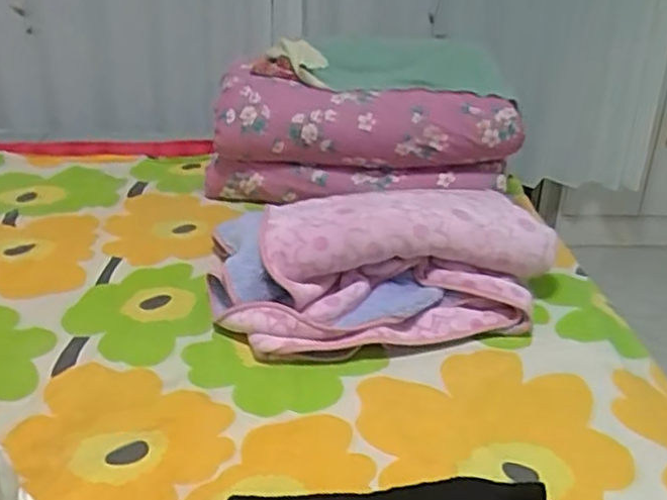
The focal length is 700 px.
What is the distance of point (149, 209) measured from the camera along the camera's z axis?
4.888 feet

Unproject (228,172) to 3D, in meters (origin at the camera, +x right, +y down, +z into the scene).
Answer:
(-0.228, -0.170, 1.515)

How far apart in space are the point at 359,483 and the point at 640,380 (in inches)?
17.40

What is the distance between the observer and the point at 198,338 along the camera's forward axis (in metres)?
1.070

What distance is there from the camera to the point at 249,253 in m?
1.099

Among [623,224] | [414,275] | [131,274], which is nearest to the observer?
[414,275]

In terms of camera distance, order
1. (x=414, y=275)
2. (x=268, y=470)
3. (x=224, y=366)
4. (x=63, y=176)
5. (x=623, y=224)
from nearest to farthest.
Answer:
1. (x=268, y=470)
2. (x=224, y=366)
3. (x=414, y=275)
4. (x=63, y=176)
5. (x=623, y=224)

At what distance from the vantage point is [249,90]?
4.592 feet

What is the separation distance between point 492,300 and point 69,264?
0.782 m

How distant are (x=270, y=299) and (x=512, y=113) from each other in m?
0.584

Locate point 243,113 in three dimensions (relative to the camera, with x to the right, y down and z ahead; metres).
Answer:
(-0.184, -0.278, 1.416)

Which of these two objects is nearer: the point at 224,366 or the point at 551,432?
the point at 551,432

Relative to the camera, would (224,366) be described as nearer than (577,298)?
Yes

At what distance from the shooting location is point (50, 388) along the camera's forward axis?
0.952 m

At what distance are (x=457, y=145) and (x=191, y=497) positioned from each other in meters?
0.857

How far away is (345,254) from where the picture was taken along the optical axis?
1080 millimetres

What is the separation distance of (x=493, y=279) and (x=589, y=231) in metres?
1.525

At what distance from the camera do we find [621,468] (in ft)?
2.746

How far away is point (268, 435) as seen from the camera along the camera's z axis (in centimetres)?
87.4

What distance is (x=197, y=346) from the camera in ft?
3.429

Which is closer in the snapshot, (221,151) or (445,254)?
(445,254)

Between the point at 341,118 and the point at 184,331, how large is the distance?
0.540 metres

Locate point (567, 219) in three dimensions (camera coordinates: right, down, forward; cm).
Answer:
(82.5, -10.7, 245.6)
